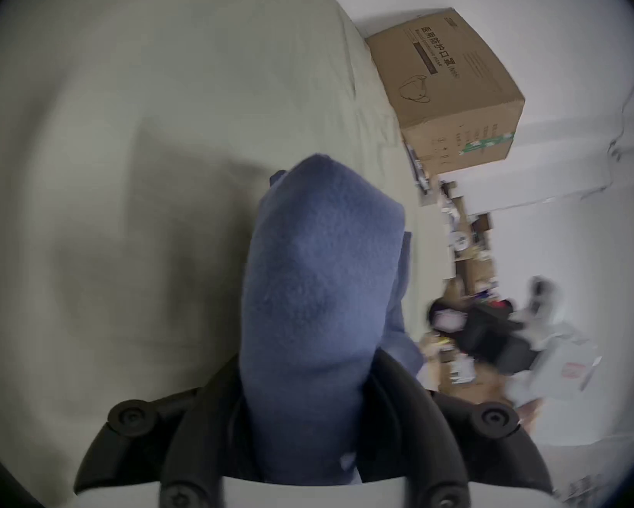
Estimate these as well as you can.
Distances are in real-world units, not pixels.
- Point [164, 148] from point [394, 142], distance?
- 52.2 centimeters
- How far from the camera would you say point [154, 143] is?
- 6.5 centimeters
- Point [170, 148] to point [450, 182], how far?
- 298.2 centimeters
